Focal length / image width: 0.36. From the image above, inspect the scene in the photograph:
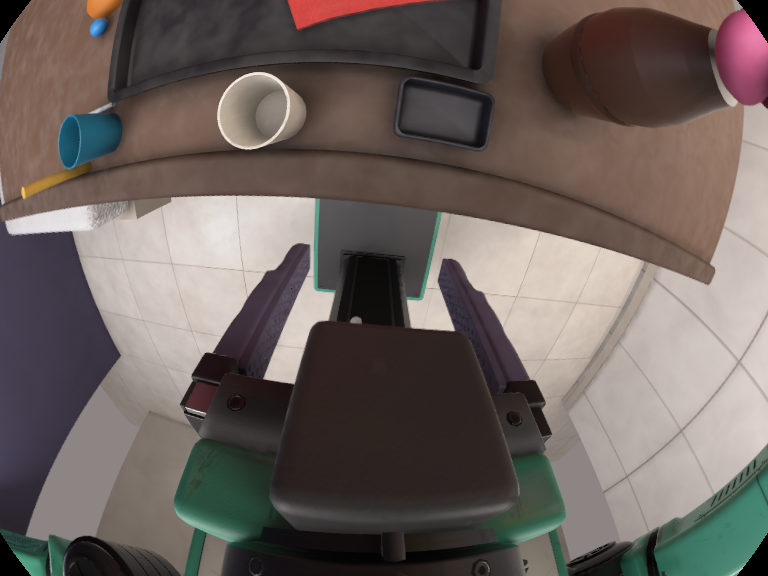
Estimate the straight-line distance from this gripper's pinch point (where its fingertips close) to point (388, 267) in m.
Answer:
0.667

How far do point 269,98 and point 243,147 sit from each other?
0.080 meters

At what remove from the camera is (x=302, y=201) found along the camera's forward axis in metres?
1.027

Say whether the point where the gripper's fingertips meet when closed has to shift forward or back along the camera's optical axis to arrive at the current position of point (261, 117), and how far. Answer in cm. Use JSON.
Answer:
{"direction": "forward", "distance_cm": 4.9}

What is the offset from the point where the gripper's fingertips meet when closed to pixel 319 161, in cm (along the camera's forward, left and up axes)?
(6.7, 5.6, 10.4)

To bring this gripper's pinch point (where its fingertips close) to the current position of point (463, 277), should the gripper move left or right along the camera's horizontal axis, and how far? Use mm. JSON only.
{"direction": "right", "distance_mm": 49}

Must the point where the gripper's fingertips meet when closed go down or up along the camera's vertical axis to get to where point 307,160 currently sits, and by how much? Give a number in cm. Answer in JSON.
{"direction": "up", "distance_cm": 10.5}

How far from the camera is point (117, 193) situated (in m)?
0.225

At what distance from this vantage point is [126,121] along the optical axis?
19.4 cm

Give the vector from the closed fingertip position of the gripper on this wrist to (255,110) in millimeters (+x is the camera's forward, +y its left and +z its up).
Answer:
(42, 121, 159)

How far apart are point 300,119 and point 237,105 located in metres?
0.060

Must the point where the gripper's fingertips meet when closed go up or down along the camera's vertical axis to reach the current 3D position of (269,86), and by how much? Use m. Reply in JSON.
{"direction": "up", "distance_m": 0.165}

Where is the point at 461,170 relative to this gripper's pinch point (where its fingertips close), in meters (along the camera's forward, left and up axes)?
(0.078, -0.081, 0.100)

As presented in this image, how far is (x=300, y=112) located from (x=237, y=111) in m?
0.058

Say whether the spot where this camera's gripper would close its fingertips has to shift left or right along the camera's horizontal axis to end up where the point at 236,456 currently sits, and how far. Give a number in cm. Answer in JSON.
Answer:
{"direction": "left", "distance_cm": 2.4}

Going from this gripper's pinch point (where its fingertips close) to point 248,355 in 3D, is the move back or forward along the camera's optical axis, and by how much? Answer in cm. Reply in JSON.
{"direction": "back", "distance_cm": 8.8}

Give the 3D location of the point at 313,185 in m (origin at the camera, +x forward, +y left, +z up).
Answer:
(0.247, 0.068, 0.099)

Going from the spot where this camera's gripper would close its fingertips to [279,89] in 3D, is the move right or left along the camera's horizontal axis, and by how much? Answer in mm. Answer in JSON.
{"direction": "left", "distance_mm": 93}

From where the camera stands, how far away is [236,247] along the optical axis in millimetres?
1116

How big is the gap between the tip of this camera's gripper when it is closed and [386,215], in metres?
0.690
